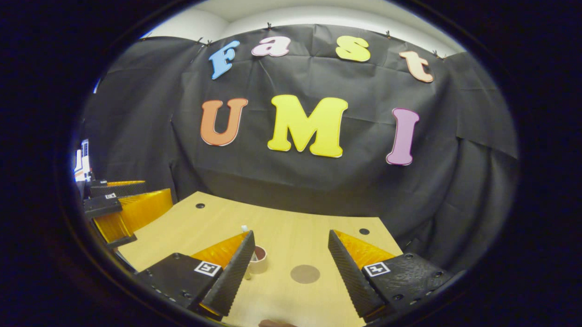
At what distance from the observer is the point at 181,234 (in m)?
0.45

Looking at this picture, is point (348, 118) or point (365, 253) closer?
point (365, 253)

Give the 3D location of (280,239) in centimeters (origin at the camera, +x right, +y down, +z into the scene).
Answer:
(-4.7, 36.1, 55.0)

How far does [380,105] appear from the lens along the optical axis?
647 mm

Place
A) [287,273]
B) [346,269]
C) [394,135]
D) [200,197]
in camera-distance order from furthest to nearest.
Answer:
[200,197], [394,135], [287,273], [346,269]

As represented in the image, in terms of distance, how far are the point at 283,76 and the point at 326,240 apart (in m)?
0.99

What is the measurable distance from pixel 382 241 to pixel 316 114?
78.2cm

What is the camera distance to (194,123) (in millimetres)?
861

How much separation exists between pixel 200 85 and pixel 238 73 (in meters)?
0.35

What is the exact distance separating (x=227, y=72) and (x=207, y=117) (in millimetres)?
402

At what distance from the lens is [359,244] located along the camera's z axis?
3.97 inches

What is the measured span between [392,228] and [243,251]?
36.69 inches

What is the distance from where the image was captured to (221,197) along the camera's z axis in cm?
85.6

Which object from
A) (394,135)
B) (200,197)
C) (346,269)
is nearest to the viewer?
(346,269)

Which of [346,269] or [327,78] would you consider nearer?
[346,269]

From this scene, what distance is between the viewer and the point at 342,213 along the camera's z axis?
0.74m

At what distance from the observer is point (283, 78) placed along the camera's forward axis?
736mm

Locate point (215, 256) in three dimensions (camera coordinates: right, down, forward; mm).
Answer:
(-58, 79, 81)

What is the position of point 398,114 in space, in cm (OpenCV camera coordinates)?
(57.2, -30.3, 61.1)

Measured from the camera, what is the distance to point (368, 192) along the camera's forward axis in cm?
69.2

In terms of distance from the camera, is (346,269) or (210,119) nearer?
(346,269)

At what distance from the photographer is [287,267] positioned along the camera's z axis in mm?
394

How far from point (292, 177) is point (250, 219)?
32.4 centimetres
